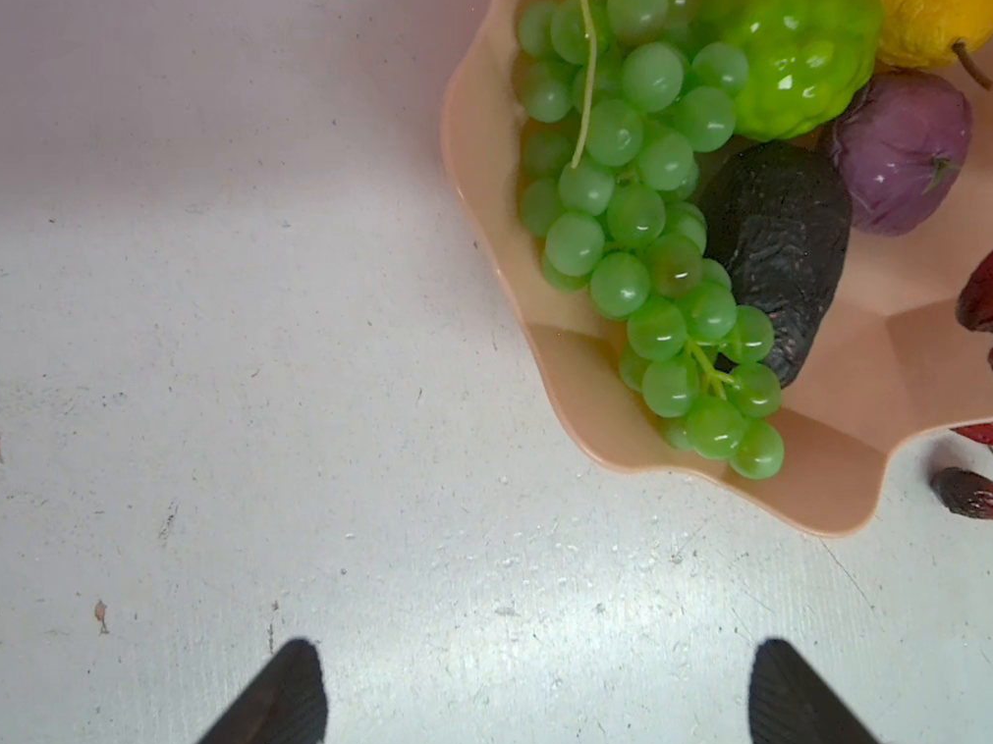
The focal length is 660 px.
If I draw an arrow from the gripper to the bumpy lime-green ball, does it point left or right?
=> Right.
From which side should air be blown at the dark avocado to move it toward the photo's middle, left or right?
=> Right.
In image coordinates where y increases downward, which object has the smaller y value: the dark avocado or the bumpy lime-green ball?
=> The bumpy lime-green ball.
